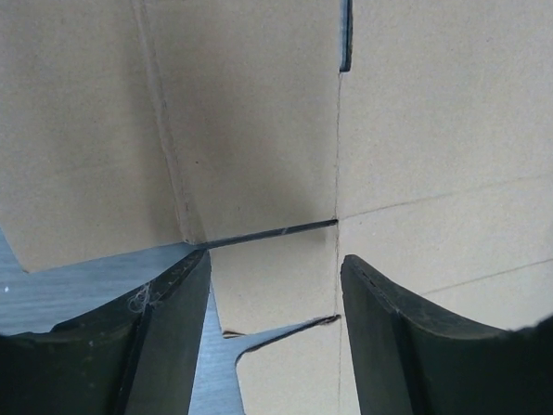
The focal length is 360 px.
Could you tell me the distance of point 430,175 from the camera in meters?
0.161

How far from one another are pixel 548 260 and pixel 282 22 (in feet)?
0.684

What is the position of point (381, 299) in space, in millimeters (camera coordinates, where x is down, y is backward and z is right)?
(24, -93, 27)

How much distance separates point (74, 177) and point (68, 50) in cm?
3.9

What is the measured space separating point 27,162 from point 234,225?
0.237 feet

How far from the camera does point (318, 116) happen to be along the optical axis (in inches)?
5.28

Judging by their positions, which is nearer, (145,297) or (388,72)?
(145,297)

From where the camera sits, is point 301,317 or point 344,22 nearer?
point 344,22

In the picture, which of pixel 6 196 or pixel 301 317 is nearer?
pixel 6 196

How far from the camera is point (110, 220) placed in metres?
0.130

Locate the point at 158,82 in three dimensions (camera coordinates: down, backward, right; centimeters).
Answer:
(-3.9, -11.3, -3.7)

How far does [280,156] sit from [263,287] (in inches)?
2.46

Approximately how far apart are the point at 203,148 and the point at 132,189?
1.14 inches

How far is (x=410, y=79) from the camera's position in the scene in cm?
13.7

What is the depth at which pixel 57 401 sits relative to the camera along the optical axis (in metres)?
0.053

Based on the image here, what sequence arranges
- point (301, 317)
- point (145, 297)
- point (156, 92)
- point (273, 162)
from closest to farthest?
point (145, 297) < point (156, 92) < point (273, 162) < point (301, 317)

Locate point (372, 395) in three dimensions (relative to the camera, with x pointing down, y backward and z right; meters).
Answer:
(0.052, -0.099, 0.027)

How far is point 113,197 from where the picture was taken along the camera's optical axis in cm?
12.7

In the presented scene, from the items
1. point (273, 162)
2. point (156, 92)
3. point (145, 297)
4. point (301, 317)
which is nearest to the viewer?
point (145, 297)

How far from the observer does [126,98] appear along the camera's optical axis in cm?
11.3

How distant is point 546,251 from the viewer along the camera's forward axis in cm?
20.8

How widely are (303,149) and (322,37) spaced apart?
39 millimetres

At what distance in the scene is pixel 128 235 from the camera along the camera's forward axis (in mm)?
135
